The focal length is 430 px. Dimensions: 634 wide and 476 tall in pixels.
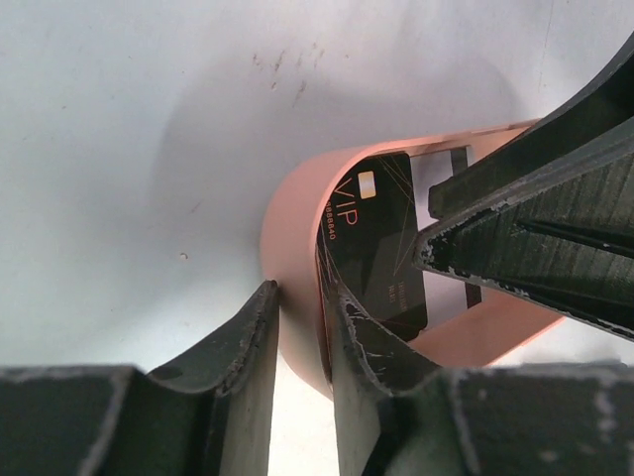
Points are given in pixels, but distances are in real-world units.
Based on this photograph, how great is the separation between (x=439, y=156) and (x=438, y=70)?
45 mm

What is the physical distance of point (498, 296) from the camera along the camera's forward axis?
229mm

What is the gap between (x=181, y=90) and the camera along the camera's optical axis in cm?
14.5

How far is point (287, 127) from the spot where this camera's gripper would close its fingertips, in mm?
66

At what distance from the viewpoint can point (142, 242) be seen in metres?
0.141

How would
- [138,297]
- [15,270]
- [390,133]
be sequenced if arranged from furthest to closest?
[390,133] > [138,297] > [15,270]

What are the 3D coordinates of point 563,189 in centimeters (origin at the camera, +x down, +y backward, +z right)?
(-1.4, -12.3, 7.1)

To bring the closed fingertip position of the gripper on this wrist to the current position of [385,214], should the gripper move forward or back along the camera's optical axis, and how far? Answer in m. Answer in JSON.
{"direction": "forward", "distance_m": 0.034}

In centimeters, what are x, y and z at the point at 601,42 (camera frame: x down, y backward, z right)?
(-14.1, -31.0, 20.6)

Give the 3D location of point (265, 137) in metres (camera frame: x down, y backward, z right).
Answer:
(-0.039, -0.164, -0.020)

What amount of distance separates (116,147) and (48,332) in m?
0.061

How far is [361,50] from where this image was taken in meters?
0.187

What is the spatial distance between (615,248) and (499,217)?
0.104 ft

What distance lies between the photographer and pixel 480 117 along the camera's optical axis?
237mm

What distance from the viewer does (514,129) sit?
0.202 metres

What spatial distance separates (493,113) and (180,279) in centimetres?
19.5

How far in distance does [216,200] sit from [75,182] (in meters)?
0.046

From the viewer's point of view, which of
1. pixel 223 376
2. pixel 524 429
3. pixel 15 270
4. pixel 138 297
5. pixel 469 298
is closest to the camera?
pixel 524 429

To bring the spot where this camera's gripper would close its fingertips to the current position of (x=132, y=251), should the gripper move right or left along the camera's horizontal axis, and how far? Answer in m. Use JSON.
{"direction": "left", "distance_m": 0.056}

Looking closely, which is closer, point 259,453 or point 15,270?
point 259,453

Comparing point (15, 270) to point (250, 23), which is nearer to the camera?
point (15, 270)

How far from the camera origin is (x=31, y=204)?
0.123 meters

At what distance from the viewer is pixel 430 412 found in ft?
0.121

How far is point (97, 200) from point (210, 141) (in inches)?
1.71

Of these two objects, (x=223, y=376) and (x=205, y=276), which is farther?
(x=205, y=276)

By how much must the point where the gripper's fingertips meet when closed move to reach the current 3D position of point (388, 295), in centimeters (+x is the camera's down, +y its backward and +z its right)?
(0.7, -4.1, 3.7)

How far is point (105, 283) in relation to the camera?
0.135 m
